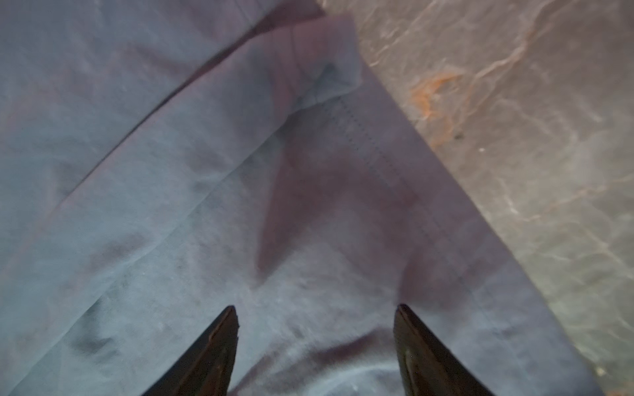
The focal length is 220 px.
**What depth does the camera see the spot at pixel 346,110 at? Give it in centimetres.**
9.5 centimetres.

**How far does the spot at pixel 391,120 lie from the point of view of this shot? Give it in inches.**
3.7 inches.

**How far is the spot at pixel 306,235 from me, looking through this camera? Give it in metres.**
0.109 metres.

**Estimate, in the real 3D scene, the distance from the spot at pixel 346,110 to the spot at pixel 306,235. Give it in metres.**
0.057 metres.

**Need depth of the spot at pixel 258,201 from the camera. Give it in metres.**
0.109 metres.

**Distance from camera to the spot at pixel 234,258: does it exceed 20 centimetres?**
No.

